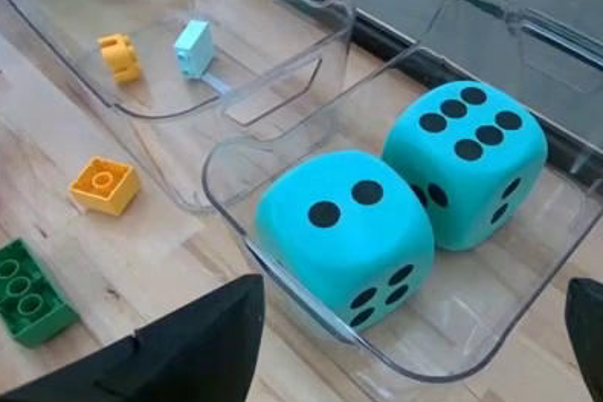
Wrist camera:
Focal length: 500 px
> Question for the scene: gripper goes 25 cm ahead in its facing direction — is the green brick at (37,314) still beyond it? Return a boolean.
false
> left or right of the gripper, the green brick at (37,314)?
left
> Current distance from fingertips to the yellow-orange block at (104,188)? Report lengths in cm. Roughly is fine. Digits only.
31
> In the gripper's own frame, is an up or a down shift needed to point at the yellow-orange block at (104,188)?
down
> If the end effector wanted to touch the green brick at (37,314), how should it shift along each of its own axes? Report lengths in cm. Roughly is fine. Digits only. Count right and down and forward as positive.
[-21, 10, 15]
